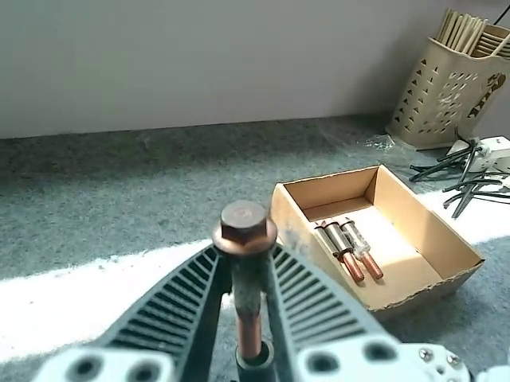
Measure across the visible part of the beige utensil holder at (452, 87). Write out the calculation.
True size ≈ 15.8 cm
Edges: (423, 149), (469, 55)
Size in pixels = √((469 - 423)² + (149 - 55)²) = 105 px
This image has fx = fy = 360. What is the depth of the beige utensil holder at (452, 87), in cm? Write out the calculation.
Depth = focal length · true size / size in pixels = 360 · 15.8 / 105 = 54.2 cm
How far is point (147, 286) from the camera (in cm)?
30.9
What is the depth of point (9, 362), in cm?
24.5
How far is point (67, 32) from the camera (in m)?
0.377
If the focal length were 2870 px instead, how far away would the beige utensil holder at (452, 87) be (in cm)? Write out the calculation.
Depth = focal length · true size / size in pixels = 2870 · 15.8 / 105 = 431.9 cm
